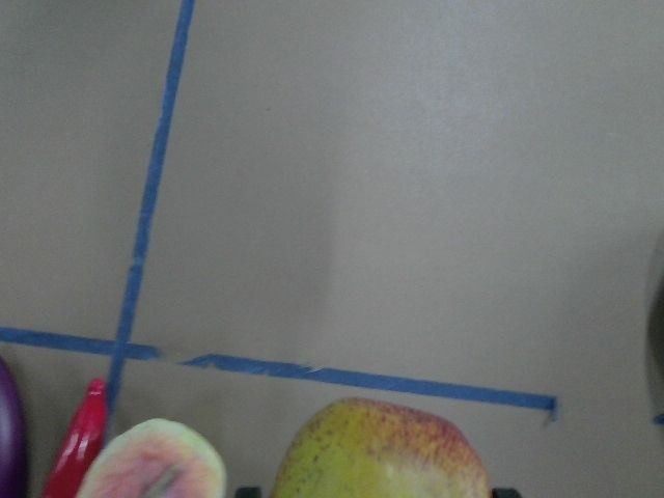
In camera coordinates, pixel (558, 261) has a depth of 35.5 cm.
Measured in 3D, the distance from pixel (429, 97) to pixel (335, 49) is 8.1 cm.
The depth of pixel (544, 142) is 36.9 cm.
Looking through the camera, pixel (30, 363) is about 32.5 cm away.
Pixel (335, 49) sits 37.2 cm from the camera.
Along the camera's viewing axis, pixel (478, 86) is 37.3 cm out.
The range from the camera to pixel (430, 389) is 33.6 cm.
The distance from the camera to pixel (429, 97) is 36.9 cm.
